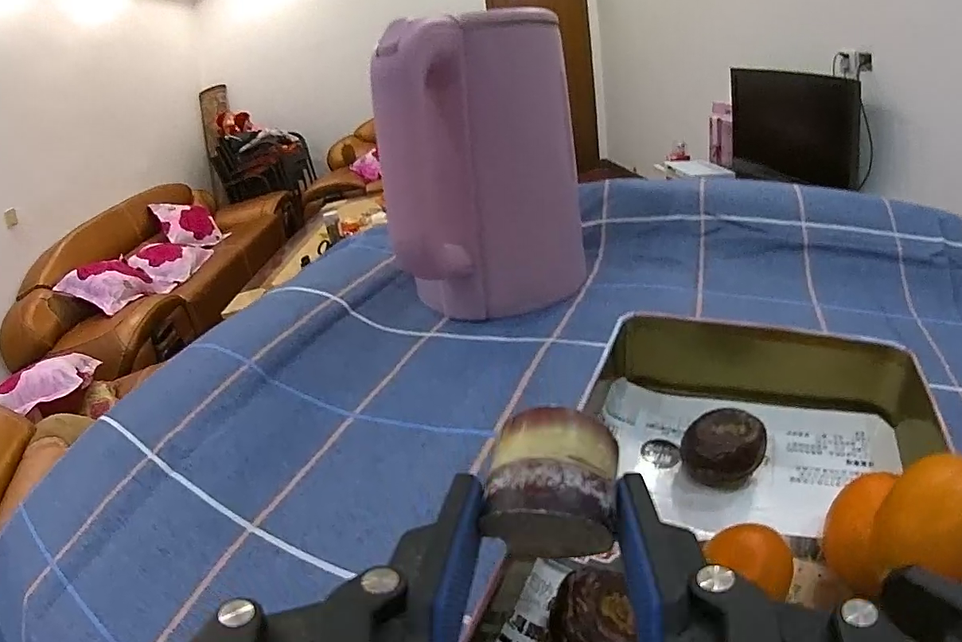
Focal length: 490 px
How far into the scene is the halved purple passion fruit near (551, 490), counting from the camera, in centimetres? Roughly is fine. 10 centimetres
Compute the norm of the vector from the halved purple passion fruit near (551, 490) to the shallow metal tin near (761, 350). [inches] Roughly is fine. 6 inches
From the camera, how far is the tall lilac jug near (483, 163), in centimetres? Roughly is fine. 29 centimetres
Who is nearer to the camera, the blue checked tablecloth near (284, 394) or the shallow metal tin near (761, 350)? The shallow metal tin
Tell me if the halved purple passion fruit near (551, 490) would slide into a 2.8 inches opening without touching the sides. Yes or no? Yes
